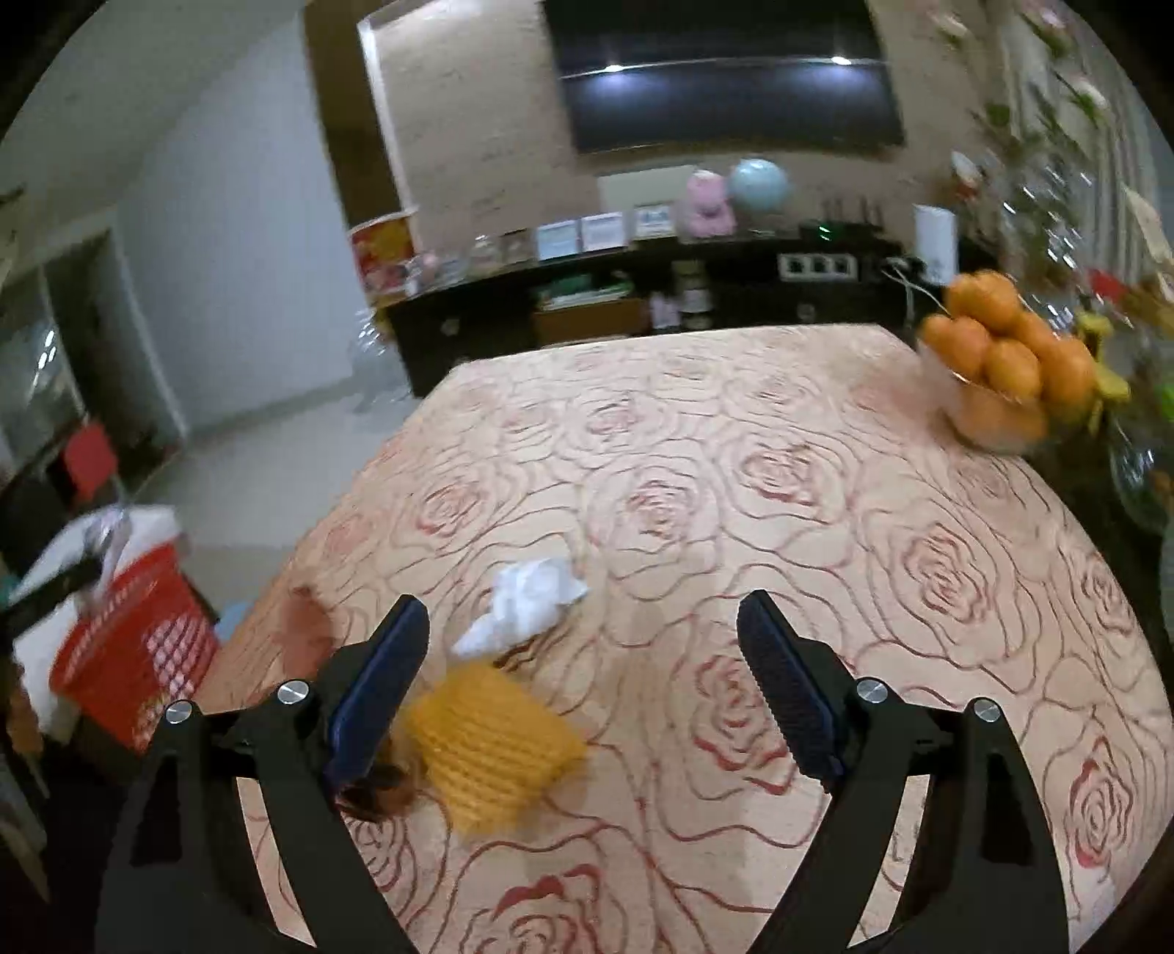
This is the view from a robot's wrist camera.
[request] Along the camera axes (x right, y up, z backward), how far is the white tissue from the camera in each direction? Give signed values in mm.
[reply] -26, -55, -229
